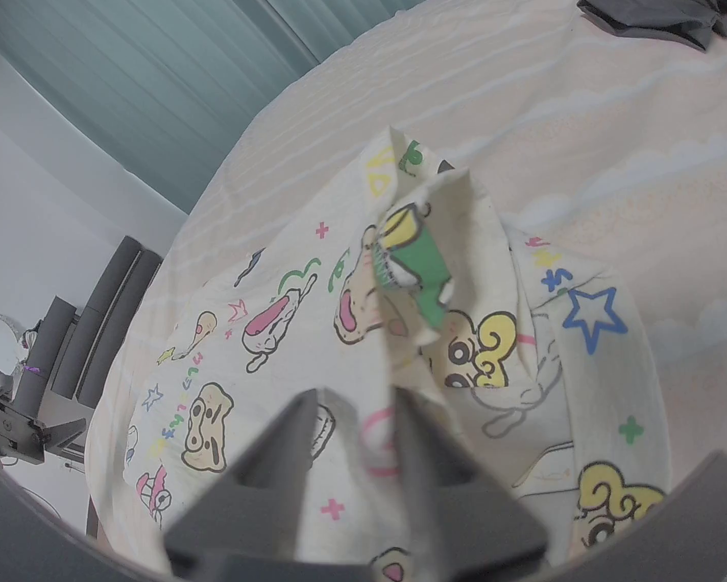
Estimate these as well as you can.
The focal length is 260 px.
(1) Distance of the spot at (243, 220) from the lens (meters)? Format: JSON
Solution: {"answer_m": 0.340}
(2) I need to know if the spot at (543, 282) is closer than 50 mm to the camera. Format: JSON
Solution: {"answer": false}
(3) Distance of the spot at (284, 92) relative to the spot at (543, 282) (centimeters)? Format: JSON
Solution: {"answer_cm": 123.8}
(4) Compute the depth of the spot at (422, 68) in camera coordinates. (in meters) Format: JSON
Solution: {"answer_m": 0.266}
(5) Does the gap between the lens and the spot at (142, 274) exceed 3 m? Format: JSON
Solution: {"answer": false}
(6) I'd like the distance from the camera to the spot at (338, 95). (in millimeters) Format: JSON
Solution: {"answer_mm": 404}
